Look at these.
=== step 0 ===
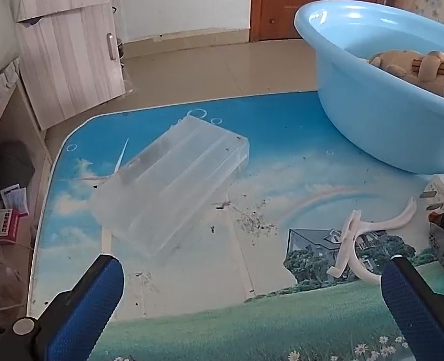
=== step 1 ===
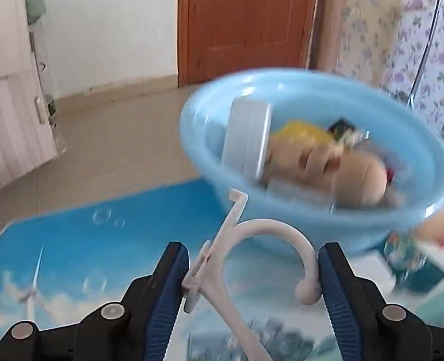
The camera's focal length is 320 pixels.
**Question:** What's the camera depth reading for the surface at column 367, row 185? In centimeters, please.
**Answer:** 20.7

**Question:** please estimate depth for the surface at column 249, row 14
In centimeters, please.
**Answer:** 163.5

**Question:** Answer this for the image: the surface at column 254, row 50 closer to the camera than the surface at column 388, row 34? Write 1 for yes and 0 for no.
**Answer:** 0

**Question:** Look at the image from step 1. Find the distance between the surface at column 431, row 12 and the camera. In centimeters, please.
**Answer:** 114.0

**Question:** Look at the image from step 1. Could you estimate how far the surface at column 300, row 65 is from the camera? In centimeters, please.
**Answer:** 200.9

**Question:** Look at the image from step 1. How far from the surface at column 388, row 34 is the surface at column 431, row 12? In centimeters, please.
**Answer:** 31.4

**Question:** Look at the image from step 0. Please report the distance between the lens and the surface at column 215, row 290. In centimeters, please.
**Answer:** 18.6

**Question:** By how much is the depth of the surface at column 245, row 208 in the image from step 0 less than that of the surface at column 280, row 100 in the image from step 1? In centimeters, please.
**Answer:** 14.2

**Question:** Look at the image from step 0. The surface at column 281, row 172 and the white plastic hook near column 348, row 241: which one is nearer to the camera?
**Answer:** white plastic hook near column 348, row 241

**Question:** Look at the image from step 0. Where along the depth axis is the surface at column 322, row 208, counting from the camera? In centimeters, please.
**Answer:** 22.7

